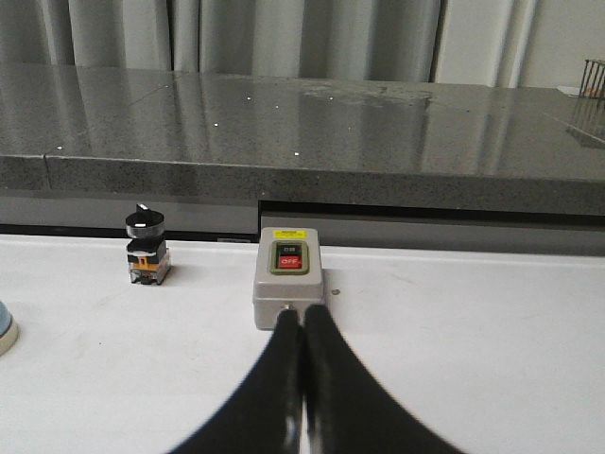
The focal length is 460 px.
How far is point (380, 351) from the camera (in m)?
0.38
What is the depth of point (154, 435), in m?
0.30
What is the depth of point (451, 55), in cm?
106.0
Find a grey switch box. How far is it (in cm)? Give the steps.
Location: (288, 278)
Edges: (255, 278), (322, 278)
Span in the image = 322 - 255 = 67 px
True span ~ 5.6 cm
Depth = focal length * true span / span in the image = 460 * 5.6 / 67 = 38.4 cm
